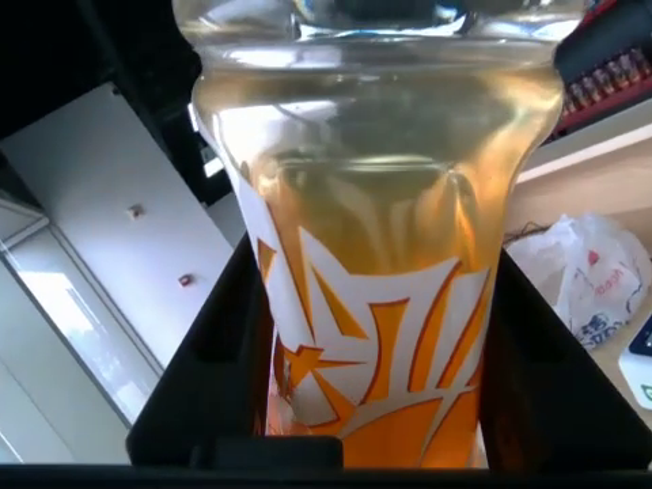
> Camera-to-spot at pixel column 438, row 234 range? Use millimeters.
74 mm.
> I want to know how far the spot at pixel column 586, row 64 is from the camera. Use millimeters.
2478 mm.
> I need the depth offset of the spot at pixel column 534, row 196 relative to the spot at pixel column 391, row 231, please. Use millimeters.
981 mm.
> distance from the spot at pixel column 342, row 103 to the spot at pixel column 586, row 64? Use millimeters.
2991 mm.
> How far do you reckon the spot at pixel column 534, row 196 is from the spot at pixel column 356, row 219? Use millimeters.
1104 mm.
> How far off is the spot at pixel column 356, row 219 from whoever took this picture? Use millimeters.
73 mm.
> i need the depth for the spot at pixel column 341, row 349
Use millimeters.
82 mm.
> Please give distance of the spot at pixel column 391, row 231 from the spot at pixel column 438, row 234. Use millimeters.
8 mm.
